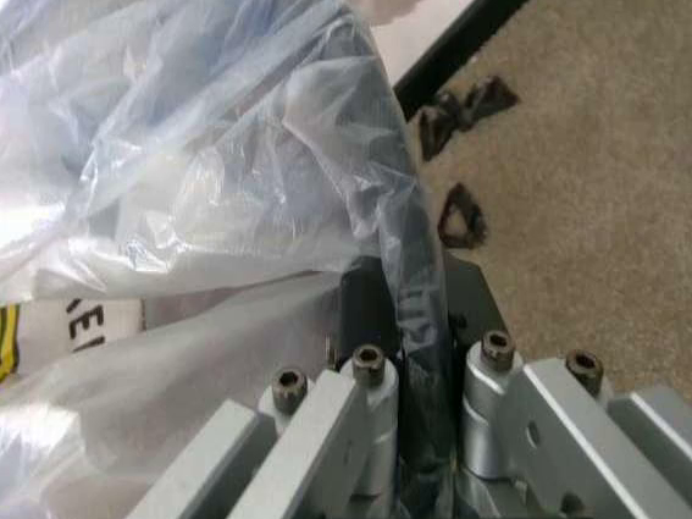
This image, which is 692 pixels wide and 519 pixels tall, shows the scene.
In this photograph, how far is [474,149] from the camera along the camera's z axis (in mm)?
471

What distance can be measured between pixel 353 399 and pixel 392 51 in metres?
0.45

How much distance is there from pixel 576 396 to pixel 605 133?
38.9 centimetres

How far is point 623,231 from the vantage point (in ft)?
1.16

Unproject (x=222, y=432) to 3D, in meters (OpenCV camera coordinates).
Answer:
(-0.022, 0.023, 0.072)

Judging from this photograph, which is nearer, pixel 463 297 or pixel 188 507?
pixel 188 507

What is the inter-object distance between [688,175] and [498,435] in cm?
36.4

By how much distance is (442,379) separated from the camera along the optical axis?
95 millimetres

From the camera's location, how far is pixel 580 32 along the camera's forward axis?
0.41 meters

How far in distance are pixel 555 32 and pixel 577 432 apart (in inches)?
18.19

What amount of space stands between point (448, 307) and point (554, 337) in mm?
330

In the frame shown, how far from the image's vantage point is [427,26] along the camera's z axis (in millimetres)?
457

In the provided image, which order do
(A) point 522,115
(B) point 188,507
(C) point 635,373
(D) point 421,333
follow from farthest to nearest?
(A) point 522,115 → (C) point 635,373 → (D) point 421,333 → (B) point 188,507

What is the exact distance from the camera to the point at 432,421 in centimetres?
9.5

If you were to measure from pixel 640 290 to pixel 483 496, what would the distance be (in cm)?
33.4

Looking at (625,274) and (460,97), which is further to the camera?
(460,97)

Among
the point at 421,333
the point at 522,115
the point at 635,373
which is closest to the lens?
the point at 421,333

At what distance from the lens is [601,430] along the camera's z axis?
64mm

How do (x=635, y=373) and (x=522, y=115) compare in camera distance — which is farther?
(x=522, y=115)

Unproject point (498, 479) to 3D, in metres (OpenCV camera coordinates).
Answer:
(0.035, 0.038, 0.090)

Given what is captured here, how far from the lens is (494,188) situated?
44.5cm

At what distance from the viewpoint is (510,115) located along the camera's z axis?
0.45 meters

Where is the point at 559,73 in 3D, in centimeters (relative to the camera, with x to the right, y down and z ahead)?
(23.1, -15.0, 41.7)
